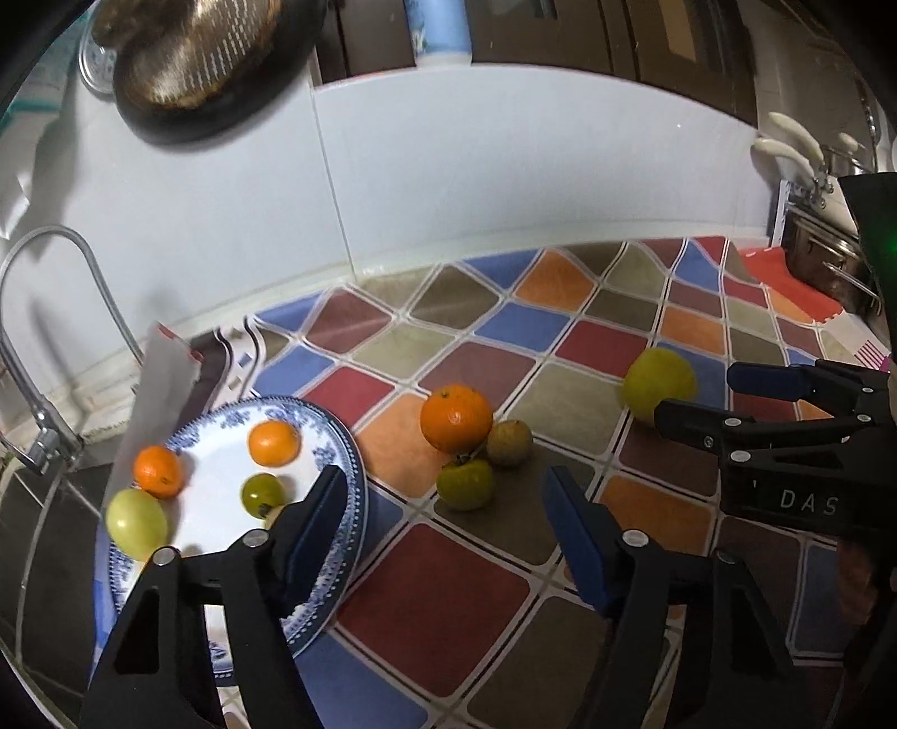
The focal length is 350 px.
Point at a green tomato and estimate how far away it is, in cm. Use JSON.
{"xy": [466, 484], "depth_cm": 16.4}
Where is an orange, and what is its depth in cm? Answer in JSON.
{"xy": [456, 418], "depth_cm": 18.7}
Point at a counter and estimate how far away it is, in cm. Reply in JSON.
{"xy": [438, 612], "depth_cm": 13.3}
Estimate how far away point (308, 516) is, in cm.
8.4
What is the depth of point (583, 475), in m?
0.179
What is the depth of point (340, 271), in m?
0.335
